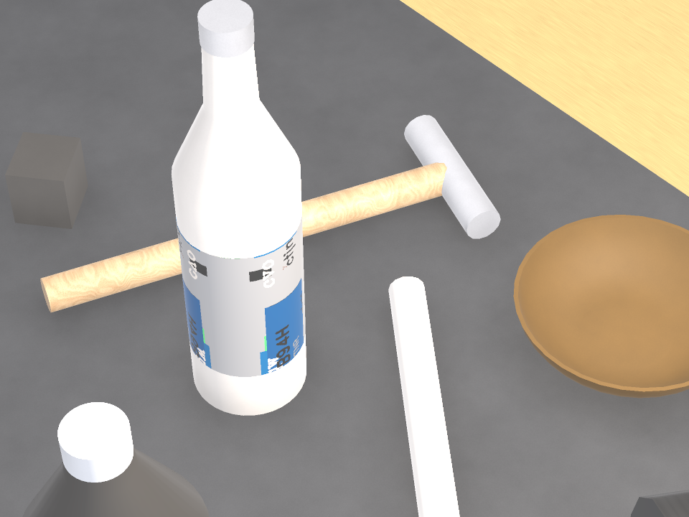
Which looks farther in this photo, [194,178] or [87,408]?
[194,178]

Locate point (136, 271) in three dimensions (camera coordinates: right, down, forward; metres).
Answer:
(-0.143, 0.009, 1.148)

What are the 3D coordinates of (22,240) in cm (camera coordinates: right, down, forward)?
(-23.2, -1.3, 119.7)

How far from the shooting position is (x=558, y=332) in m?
1.13

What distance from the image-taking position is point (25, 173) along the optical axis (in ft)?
3.85

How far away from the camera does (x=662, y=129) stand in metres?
2.25

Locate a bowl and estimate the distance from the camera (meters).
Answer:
[611,304], 1.149 meters

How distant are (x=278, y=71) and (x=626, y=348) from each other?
38.0 centimetres

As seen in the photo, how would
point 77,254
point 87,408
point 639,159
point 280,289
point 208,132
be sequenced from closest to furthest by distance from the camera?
point 87,408 < point 208,132 < point 280,289 < point 77,254 < point 639,159

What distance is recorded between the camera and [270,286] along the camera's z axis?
3.293 ft

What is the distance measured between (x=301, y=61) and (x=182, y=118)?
113mm

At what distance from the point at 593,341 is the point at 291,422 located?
21.3 cm

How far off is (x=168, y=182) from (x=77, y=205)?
7.1 centimetres

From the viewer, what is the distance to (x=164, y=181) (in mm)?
1239

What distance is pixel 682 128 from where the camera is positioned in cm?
225.1

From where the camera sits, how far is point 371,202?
46.99 inches

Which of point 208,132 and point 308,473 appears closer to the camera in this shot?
point 208,132

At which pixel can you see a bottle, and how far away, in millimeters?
(240, 230), 961 millimeters

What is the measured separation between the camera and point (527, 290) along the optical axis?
1.13 metres
